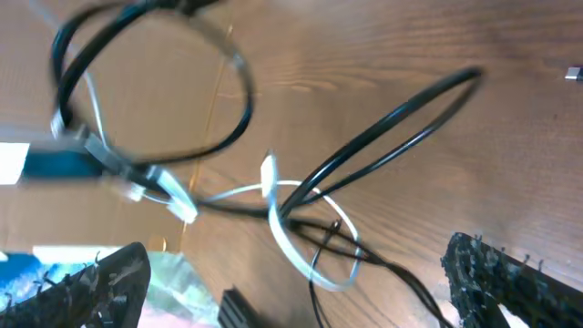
What's the z-distance of point (242, 163) from the camera? Tell me briefly.
=> In camera coordinates, point (242, 163) has a depth of 630 millimetres.
how far away is point (478, 196) from the camera in this shot
Use a full sentence.
=> The estimated depth of point (478, 196) from the camera is 256 millimetres.
Tell me the distance between the camera and point (29, 272). Tell me briefly.
=> The camera is separated from point (29, 272) by 685 millimetres.
How much greater is the camera distance to point (330, 176) than to point (378, 271)? Use a full sentence.
=> Subtracting the depth of point (378, 271) from that of point (330, 176) gives 88 millimetres.
Compute the depth of point (465, 206) in camera coordinates. Tell me briefly.
=> Looking through the camera, point (465, 206) is about 263 millimetres away.
Give me the depth of point (196, 260). Tell me briefly.
=> Point (196, 260) has a depth from the camera of 741 millimetres.
